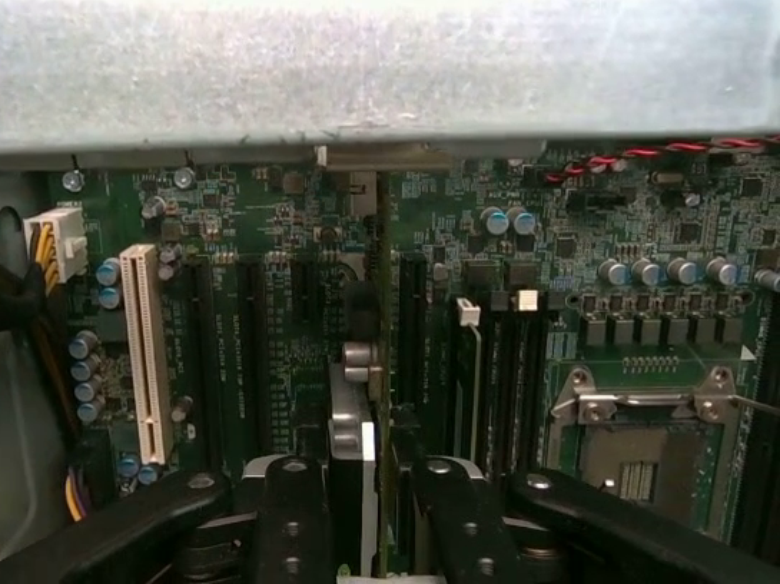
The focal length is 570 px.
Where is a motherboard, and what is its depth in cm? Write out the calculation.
Location: (558, 312)
Endpoints: (70, 329), (764, 344)
Apparent span = sqrt((764 - 70)^2 + (344 - 329)^2) = 694 px
Actual span ≈ 27.4 cm
Distance from the camera = focal length * actual span / apparent span = 570 * 27.4 / 694 = 22.5 cm
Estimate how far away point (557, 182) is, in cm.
19.3
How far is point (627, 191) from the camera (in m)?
0.20
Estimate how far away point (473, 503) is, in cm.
9.0
